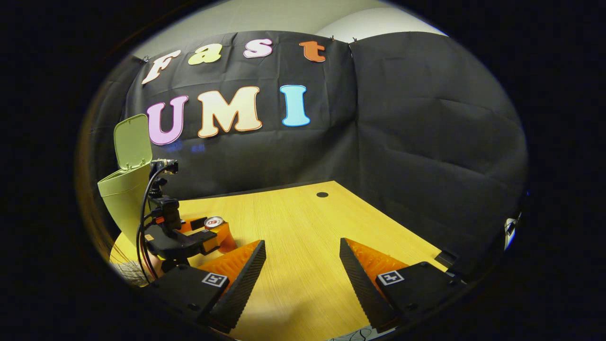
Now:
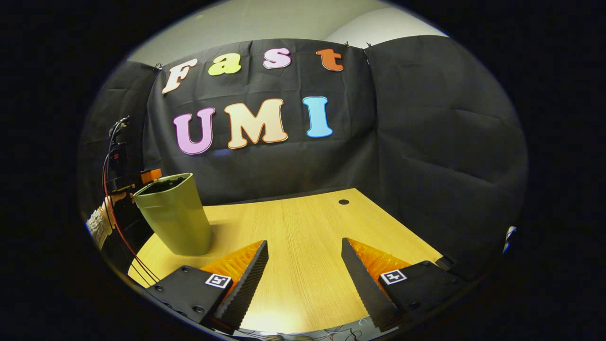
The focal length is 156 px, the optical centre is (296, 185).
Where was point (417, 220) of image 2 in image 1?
[402, 214]
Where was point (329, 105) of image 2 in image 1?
[308, 94]
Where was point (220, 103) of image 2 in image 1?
[195, 91]
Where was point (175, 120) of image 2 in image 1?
[148, 109]
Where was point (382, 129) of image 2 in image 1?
[362, 120]
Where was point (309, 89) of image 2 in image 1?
[288, 78]
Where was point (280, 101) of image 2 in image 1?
[256, 89]
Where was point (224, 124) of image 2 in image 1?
[196, 112]
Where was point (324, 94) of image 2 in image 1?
[303, 83]
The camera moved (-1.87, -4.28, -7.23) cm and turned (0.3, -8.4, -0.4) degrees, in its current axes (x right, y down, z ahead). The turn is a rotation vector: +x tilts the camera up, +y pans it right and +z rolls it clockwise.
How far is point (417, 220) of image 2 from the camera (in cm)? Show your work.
Same point in image 1: (402, 214)
Lens distortion: too large to triangulate
Depth: about 68.8 cm
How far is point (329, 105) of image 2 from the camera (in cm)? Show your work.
Same point in image 1: (308, 94)
Lens distortion: too large to triangulate
Depth: about 83.0 cm
